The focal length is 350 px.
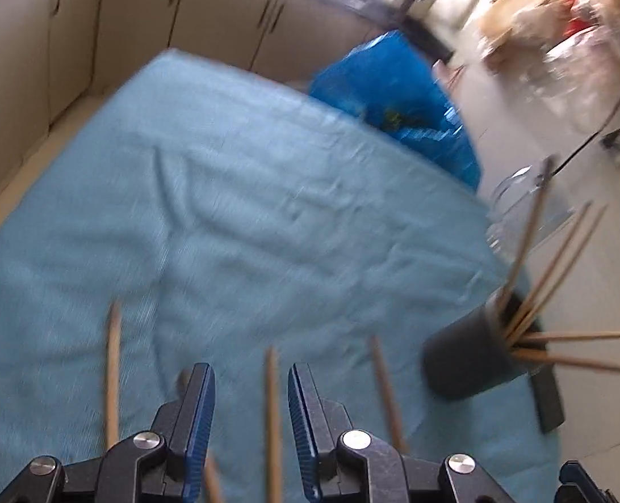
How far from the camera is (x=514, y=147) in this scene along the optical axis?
80.4 cm

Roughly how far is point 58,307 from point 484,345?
12.66 inches

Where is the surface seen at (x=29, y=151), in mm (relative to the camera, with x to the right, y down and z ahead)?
(-1055, -429, 990)

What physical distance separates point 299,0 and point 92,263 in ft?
4.298

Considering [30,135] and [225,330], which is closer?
[225,330]

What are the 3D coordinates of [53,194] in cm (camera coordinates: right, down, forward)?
(-21.1, -5.4, 23.2)

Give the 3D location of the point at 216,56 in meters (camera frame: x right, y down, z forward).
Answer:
(-0.355, -0.830, 1.267)

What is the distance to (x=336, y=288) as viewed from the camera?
31.4 cm

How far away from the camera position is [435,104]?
75.3cm

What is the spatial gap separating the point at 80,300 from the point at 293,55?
1.359m

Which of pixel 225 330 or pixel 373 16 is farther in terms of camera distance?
pixel 373 16

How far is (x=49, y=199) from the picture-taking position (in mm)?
227

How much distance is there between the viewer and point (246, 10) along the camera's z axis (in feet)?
3.644

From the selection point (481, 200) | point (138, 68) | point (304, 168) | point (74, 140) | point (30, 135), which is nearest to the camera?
point (74, 140)

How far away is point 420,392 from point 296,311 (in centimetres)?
14.1

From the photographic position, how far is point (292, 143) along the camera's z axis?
1.377 feet

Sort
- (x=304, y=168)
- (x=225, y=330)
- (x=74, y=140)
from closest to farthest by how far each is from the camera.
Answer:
(x=225, y=330)
(x=74, y=140)
(x=304, y=168)

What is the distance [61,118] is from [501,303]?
1684mm

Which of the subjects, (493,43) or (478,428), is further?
(493,43)

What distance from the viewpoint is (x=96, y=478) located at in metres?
0.057

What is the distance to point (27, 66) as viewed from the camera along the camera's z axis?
0.747 metres

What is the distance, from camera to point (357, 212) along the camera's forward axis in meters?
0.396
